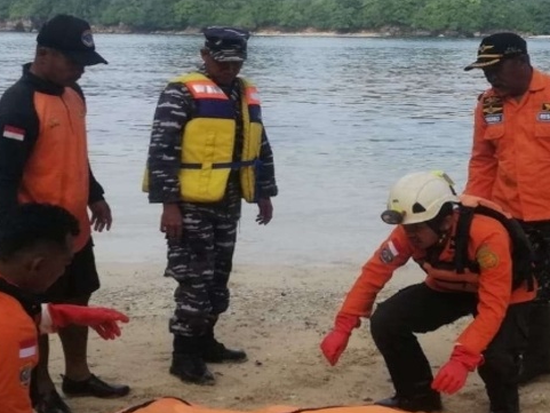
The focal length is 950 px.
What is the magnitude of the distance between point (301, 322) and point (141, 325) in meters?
1.08

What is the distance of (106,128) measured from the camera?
21.1 m

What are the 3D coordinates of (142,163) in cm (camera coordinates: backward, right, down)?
(-1593, -221, -73)

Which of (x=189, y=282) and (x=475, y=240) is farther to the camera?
(x=189, y=282)

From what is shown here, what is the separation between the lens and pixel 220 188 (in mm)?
5032

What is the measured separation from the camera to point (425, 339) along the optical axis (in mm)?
6146

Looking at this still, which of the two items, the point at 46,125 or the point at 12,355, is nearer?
the point at 12,355

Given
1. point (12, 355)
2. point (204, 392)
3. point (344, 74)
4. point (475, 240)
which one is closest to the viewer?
point (12, 355)

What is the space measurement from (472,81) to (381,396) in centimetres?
3567

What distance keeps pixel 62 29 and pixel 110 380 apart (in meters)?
1.99

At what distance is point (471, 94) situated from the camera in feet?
106

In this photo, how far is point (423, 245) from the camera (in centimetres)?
431

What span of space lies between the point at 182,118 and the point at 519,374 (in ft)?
7.57

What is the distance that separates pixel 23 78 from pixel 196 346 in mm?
1763

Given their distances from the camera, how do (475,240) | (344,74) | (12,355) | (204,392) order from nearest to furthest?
(12,355)
(475,240)
(204,392)
(344,74)

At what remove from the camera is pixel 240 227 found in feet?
33.8

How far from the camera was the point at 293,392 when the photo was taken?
508 centimetres

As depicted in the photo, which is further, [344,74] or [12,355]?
[344,74]

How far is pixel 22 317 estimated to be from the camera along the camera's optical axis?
3277mm

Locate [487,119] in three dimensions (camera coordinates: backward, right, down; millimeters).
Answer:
(-4972, 1122, -458)

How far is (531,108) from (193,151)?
175 cm

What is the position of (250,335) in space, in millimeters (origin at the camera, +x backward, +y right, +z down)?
(-6189, -154, 834)

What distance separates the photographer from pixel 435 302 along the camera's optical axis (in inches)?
187
